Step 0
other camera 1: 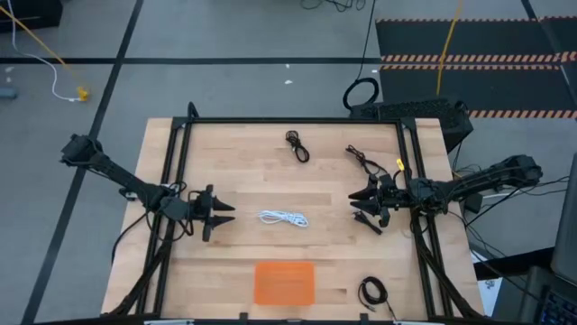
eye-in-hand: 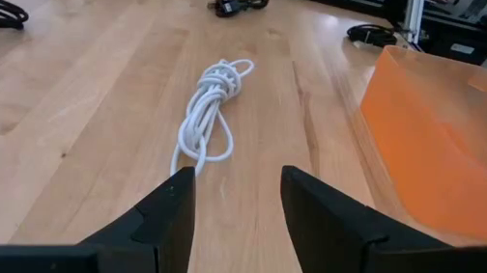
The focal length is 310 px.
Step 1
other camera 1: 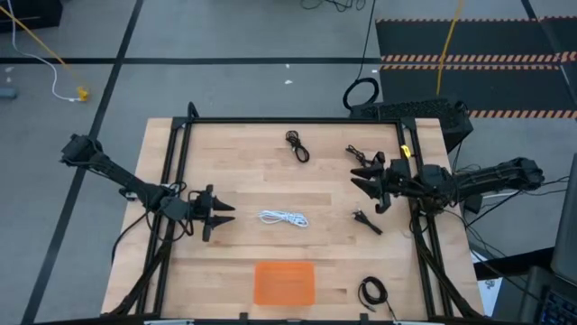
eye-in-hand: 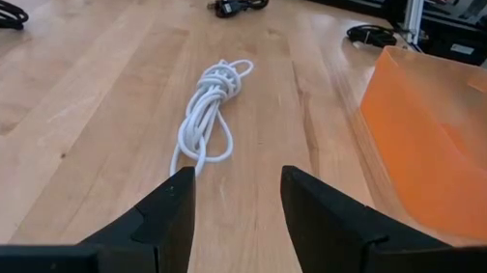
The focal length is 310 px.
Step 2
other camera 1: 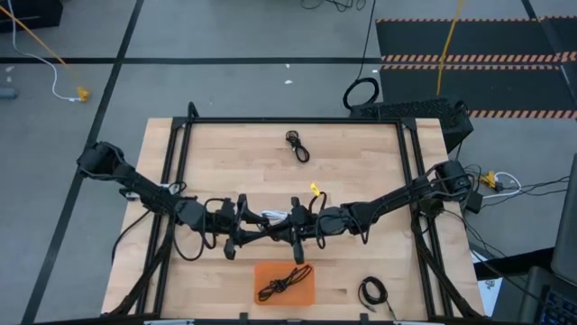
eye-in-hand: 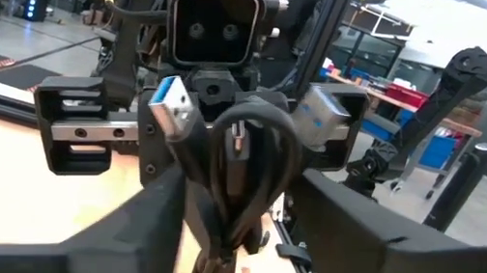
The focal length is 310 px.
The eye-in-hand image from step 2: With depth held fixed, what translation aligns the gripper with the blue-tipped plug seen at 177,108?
Slide 1.9 cm left and 3.0 cm up.
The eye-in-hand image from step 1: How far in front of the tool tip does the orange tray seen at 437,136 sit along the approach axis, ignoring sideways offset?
Estimated 11.1 cm.
